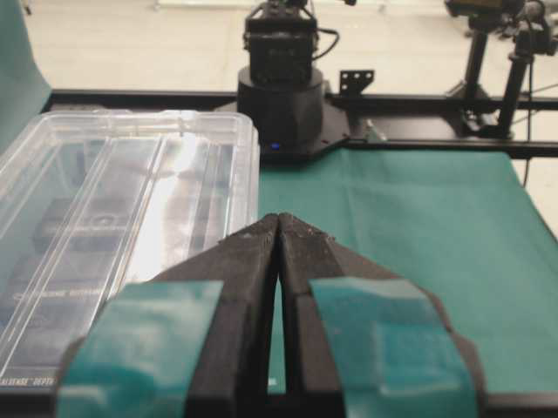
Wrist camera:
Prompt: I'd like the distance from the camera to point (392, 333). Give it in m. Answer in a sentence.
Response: Relative to the camera, point (392, 333) sits at a depth of 0.076 metres.

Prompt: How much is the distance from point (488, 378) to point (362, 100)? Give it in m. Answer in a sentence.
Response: The vector from point (488, 378) to point (362, 100) has a length of 0.540 metres.

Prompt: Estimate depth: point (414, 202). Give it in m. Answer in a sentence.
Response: From the look of it, point (414, 202) is 0.688 metres from the camera.

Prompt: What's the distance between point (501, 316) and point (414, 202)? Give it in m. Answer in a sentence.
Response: Between point (501, 316) and point (414, 202), the distance is 0.199 metres.

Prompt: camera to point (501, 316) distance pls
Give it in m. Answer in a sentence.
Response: The z-distance from the camera to point (501, 316) is 0.528 metres.

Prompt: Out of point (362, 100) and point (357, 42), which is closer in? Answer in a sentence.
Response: In the depth comparison of point (362, 100) and point (357, 42), the closer one is point (362, 100).

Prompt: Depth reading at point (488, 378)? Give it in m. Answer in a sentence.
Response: The camera's distance to point (488, 378) comes out to 0.466 metres.

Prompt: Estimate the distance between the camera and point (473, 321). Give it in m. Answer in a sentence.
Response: Measured from the camera, point (473, 321) is 0.522 metres away.

